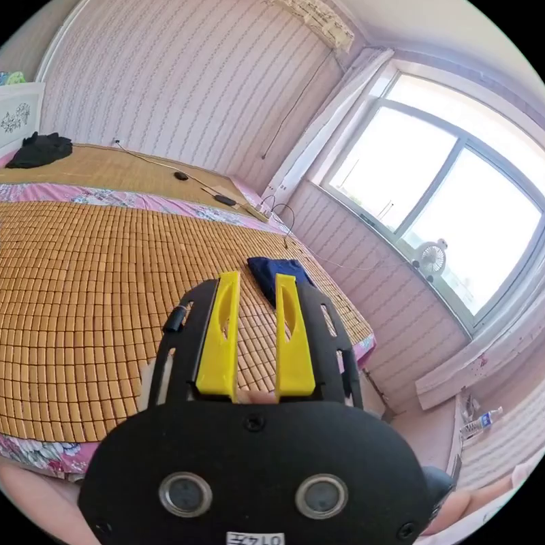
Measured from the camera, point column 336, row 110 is 157 cm away.
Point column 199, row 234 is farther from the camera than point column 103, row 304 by 48 cm.
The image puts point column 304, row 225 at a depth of 213 cm.
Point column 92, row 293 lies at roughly 38 cm from the camera.
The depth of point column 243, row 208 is 140 cm.
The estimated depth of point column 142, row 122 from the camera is 112 cm.
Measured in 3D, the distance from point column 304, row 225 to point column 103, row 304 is 202 cm.
